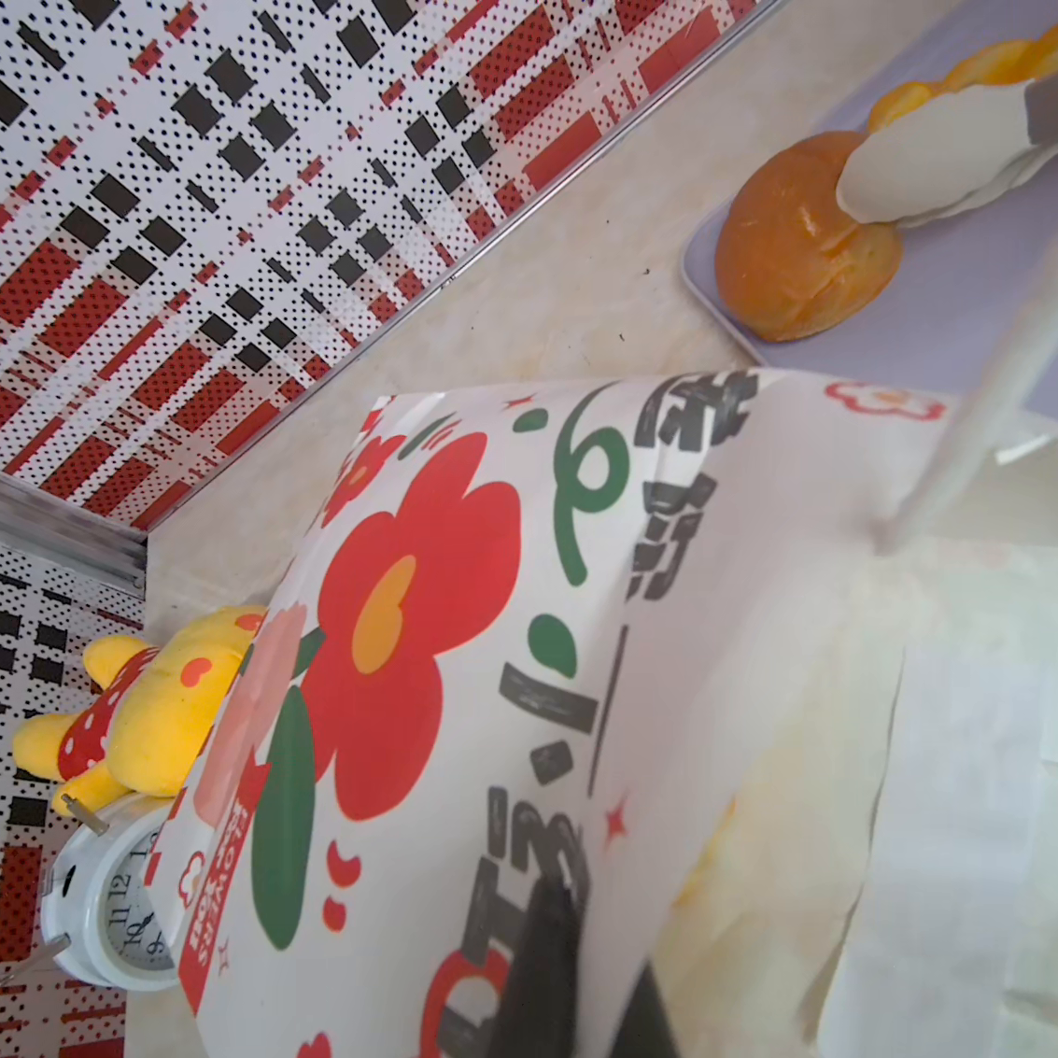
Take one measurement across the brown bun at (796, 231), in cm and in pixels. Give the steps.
Physical span ≈ 8.9 cm
Opposite edges: (771, 158), (830, 326)
Apparent span = √((830 − 771)² + (326 − 158)²) = 178 px
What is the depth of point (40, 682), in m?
0.489
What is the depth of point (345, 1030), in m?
0.113
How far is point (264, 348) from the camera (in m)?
0.539
